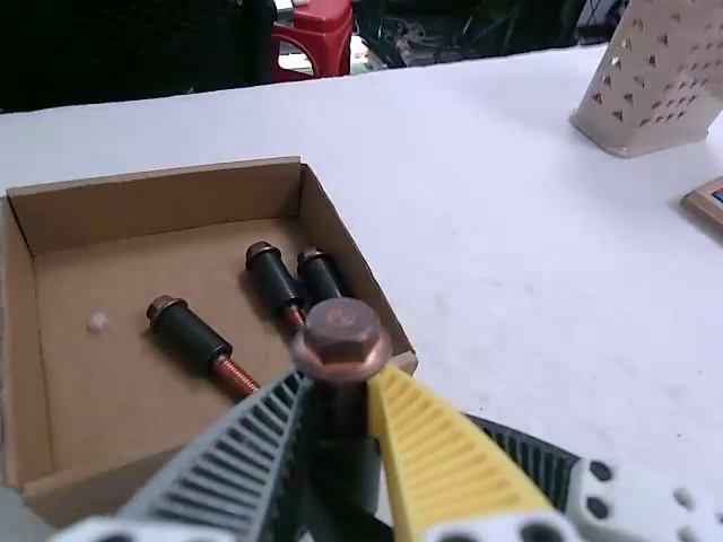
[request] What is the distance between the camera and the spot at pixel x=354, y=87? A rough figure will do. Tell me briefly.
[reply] 458 millimeters, roughly.
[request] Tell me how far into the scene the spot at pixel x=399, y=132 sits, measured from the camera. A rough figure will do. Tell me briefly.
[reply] Looks like 420 millimeters.
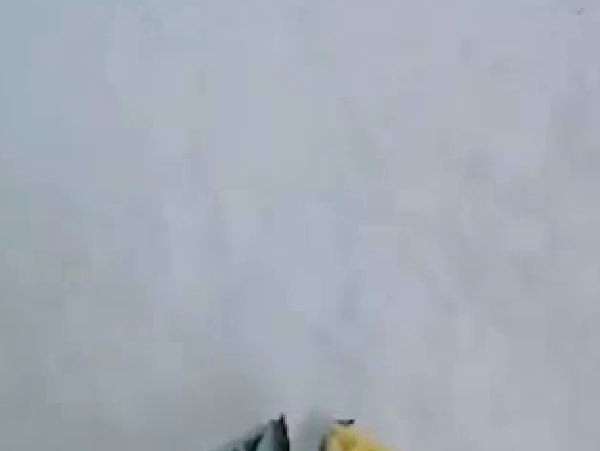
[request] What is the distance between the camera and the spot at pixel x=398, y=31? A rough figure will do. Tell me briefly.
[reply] 229 millimeters, roughly.
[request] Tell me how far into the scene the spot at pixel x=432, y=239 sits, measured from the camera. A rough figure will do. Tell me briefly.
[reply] Looks like 197 millimeters.
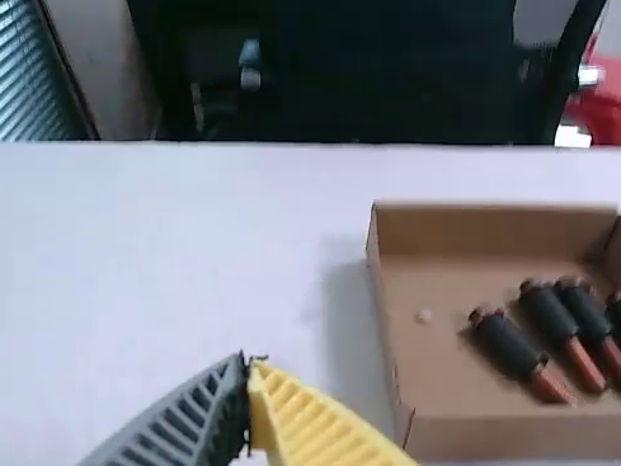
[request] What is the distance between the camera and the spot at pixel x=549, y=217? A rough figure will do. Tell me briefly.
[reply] 400 millimeters, roughly.
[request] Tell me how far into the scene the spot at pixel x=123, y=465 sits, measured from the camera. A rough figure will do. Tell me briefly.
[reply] Looks like 89 millimeters.
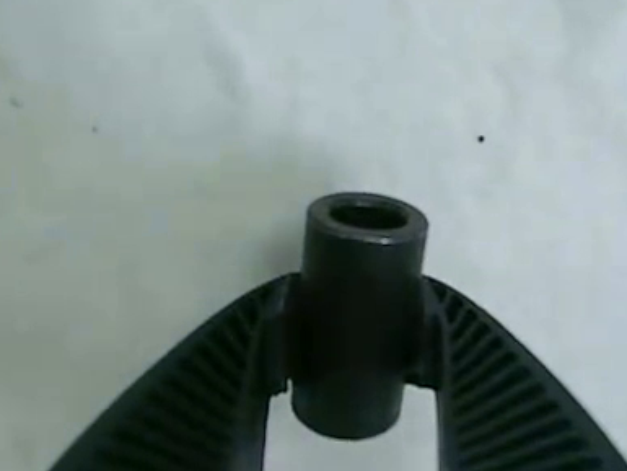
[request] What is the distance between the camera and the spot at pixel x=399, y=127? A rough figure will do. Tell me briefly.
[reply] 127 millimeters, roughly.
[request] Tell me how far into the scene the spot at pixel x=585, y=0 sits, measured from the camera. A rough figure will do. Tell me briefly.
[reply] Looks like 119 millimeters.
